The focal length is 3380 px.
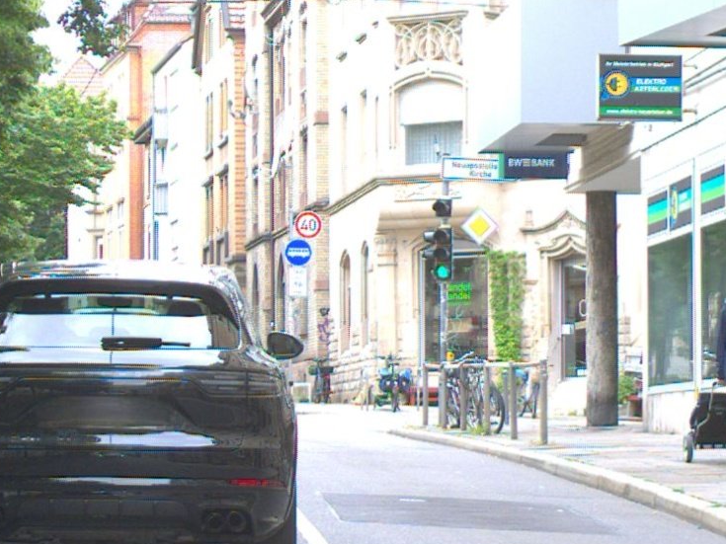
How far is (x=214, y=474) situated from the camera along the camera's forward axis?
16.3m

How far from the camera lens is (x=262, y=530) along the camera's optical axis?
54.0 feet

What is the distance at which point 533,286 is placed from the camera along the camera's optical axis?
7218cm

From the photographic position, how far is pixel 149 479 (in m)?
16.2

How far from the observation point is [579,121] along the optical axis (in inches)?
1697

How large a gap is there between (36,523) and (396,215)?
59362 mm

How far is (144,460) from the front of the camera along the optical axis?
1621 cm

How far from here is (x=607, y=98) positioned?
4313 centimetres

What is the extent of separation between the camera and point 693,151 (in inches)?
1609

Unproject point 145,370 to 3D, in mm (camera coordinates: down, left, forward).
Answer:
(475, 1046, 16301)

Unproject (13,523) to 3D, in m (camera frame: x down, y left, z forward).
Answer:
(1.22, 1.70, 16.39)

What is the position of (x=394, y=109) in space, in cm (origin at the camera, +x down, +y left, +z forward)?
(-366, -71, 7669)

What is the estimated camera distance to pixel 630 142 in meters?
45.7
